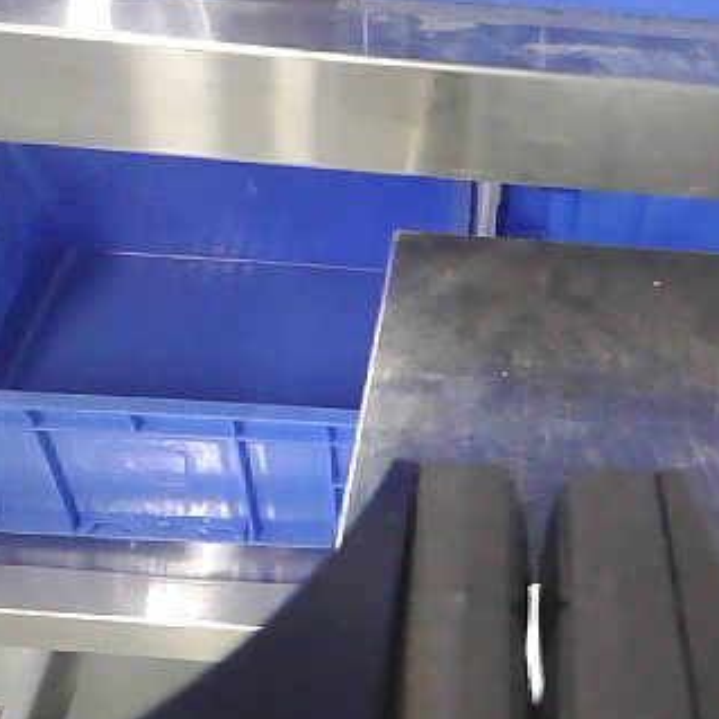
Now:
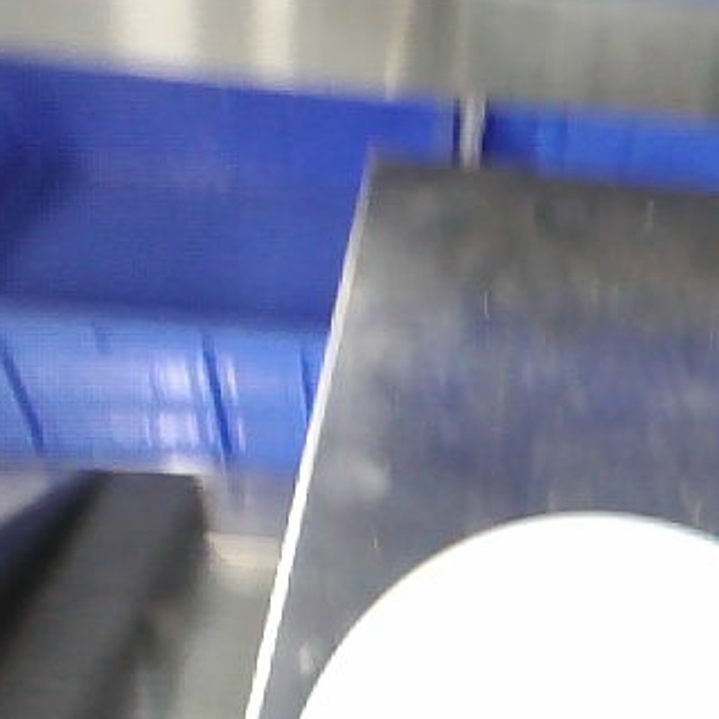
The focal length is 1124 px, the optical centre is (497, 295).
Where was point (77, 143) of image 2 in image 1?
[112, 231]
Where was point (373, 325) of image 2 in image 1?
[395, 395]
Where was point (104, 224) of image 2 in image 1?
[138, 308]
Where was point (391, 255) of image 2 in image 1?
[411, 328]
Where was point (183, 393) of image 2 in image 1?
[215, 469]
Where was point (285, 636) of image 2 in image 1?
hidden
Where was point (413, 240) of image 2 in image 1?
[432, 313]
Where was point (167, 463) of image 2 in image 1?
[200, 539]
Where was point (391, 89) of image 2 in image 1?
[408, 172]
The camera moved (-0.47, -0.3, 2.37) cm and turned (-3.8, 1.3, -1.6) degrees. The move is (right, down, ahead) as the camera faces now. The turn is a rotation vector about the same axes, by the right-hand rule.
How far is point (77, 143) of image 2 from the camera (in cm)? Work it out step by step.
Match in image 1: (112, 231)
Lens distortion: small
Without the rotation = (112, 231) rotated by (3.8, -1.3, 1.6) degrees = (84, 144)
Shift in x = 84 - 77 = 7 px, too small to triangulate
Depth ≈ 102.5 cm
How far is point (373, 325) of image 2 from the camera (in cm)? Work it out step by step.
Match in image 1: (395, 395)
Lens distortion: small
Without the rotation = (395, 395) rotated by (3.8, -1.3, 1.6) degrees = (368, 317)
Shift in y = 317 - 325 = -8 px, too small to triangulate
Depth ≈ 44.1 cm
